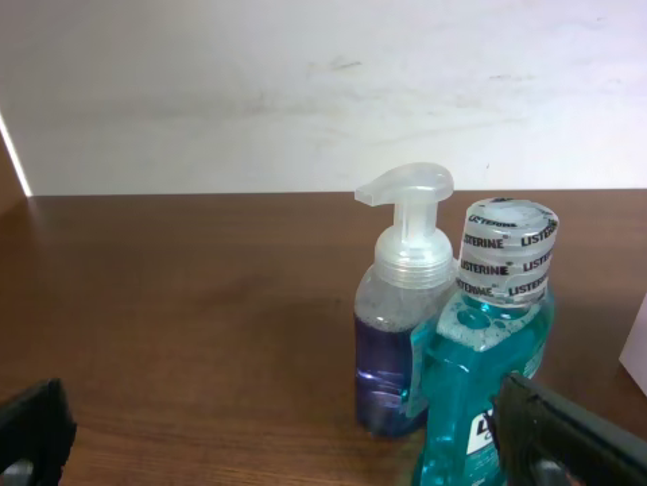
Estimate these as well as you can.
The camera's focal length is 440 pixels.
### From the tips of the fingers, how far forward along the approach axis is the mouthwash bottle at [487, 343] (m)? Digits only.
0.058

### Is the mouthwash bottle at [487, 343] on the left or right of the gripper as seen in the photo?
right

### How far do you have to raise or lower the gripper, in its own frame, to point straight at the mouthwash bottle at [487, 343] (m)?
down 0.032

